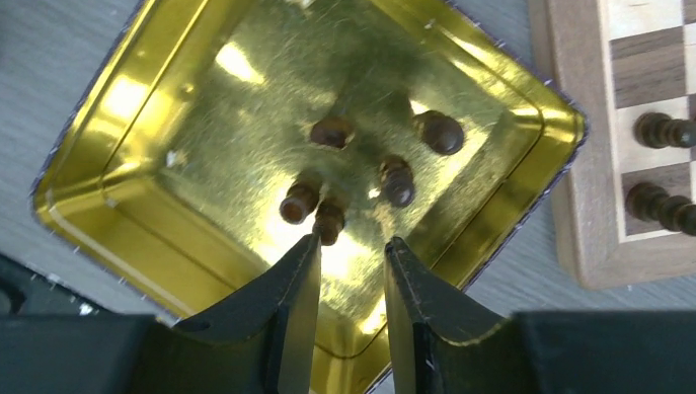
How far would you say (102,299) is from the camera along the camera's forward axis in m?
0.25

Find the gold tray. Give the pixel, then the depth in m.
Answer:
(138, 106), 0.217 m

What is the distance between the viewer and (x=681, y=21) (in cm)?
17.8

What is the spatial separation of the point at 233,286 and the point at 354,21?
0.483 feet

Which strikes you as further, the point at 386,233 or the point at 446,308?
the point at 386,233

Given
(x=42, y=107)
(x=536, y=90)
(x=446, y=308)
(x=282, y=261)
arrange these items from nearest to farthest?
1. (x=446, y=308)
2. (x=282, y=261)
3. (x=536, y=90)
4. (x=42, y=107)

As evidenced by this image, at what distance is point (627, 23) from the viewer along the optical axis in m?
0.18

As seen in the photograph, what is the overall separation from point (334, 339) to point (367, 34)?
16.0 cm

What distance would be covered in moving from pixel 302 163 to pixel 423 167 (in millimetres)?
61

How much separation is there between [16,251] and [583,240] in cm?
29.8

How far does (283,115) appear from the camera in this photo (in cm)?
21.8

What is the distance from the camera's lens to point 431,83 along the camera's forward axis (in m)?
0.21

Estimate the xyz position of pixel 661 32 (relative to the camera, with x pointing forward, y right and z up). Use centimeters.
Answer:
(18.0, 13.3, 7.0)

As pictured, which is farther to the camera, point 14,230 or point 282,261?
point 14,230

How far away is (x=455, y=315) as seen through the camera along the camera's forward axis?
7.8 cm

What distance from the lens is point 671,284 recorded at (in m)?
0.23

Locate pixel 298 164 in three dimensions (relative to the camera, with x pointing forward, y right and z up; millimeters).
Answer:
(222, -25, 16)

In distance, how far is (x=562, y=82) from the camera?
187 mm
